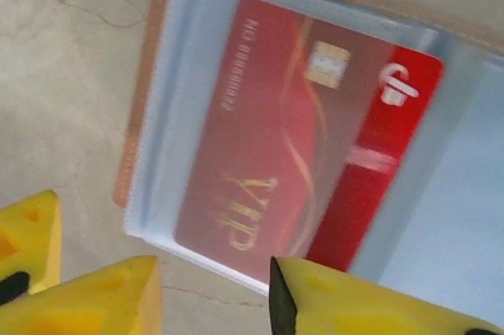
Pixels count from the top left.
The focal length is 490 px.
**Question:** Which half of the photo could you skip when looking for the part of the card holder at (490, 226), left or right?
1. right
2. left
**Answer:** 2

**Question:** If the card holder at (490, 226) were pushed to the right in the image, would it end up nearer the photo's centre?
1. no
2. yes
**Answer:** 1

